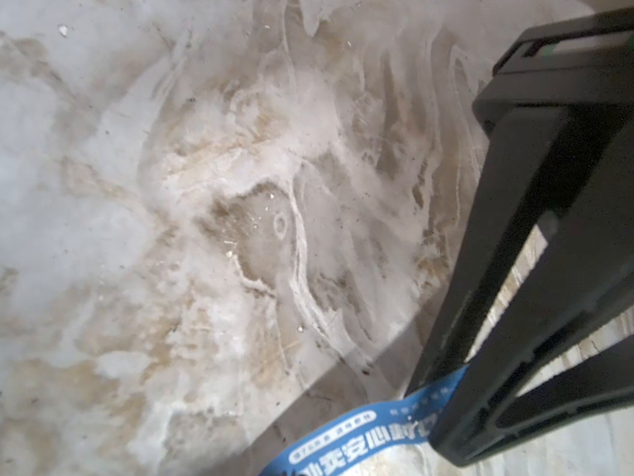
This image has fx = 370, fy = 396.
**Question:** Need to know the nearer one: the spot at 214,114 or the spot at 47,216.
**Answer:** The spot at 47,216

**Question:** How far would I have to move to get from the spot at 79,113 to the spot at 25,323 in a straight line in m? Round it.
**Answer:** 0.06 m

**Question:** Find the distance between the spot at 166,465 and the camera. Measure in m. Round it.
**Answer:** 0.09 m

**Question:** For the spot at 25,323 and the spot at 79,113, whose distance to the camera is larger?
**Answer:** The spot at 79,113

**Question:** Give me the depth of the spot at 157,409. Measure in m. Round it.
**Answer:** 0.09 m

